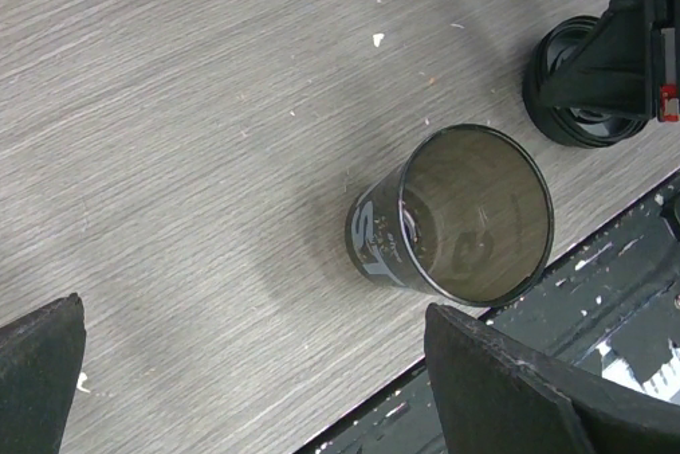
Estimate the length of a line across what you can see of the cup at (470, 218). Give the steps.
Actual span: about 9.2 cm
Edge pixels: (395, 285), (536, 162)
Apparent span = sqrt((536 - 395)^2 + (285 - 162)^2) = 187 px
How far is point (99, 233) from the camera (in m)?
0.31
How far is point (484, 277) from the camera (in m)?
0.31
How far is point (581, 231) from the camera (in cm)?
41.4
